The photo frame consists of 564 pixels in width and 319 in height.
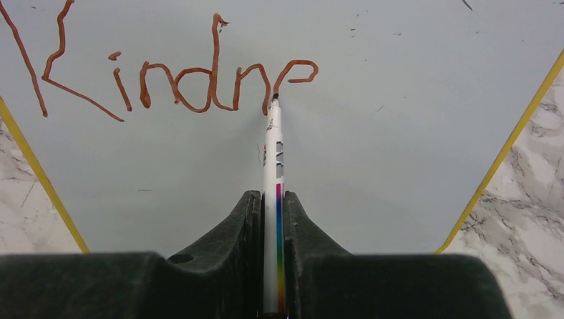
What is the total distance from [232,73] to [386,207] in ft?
0.568

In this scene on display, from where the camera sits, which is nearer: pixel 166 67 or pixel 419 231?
pixel 166 67

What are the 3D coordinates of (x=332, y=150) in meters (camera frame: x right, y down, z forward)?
(0.036, -0.006, 0.223)

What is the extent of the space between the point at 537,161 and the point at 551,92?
0.105 meters

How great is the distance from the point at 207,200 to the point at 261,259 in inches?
5.51

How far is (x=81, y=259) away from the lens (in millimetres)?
33

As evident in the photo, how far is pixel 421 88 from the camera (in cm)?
19.6

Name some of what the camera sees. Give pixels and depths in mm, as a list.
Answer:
- marker [273,142]: 162 mm

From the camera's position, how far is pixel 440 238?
0.303 m

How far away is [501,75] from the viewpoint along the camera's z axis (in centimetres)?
19.4

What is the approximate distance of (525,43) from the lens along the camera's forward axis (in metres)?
0.182

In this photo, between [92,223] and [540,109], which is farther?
[540,109]

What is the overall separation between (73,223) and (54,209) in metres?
0.103

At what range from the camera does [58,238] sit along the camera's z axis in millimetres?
321

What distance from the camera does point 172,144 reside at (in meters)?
0.211

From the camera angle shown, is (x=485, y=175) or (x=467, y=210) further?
(x=467, y=210)

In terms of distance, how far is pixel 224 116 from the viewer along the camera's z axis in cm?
19.9

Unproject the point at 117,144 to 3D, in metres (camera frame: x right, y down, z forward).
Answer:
(-0.110, -0.010, 0.208)
